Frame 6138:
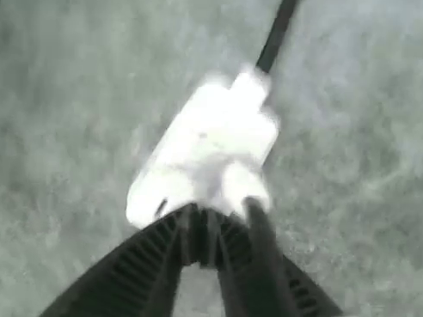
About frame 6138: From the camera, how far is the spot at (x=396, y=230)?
roughly 14.9 centimeters

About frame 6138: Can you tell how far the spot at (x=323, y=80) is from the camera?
roughly 13.1 centimeters

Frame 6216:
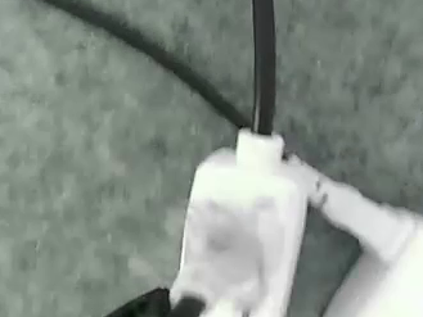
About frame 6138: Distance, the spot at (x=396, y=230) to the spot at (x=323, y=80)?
roughly 6.7 centimeters

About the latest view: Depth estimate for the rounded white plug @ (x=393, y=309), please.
roughly 15.7 centimeters

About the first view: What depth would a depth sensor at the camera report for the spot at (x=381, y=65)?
roughly 13.1 centimeters

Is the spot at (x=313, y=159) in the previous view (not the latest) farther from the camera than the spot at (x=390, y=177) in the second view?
nope

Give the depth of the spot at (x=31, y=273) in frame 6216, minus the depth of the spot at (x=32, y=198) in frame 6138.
4.3 centimeters

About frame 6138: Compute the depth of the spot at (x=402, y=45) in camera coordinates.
roughly 13.0 centimeters

